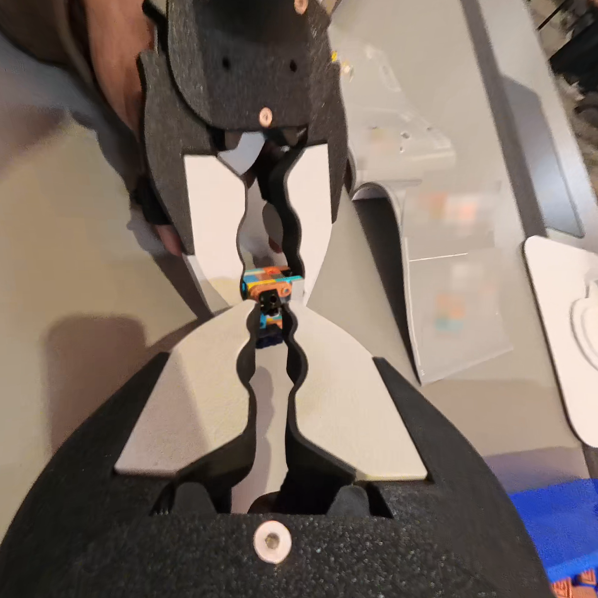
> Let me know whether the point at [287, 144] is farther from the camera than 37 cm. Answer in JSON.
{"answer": false}
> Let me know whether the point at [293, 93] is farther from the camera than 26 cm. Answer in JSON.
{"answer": false}
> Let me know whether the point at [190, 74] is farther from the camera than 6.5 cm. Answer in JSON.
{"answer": true}
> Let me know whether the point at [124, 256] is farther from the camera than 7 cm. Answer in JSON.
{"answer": true}
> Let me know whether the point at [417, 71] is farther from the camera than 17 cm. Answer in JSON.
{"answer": true}
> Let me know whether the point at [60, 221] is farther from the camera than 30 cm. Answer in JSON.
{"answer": false}
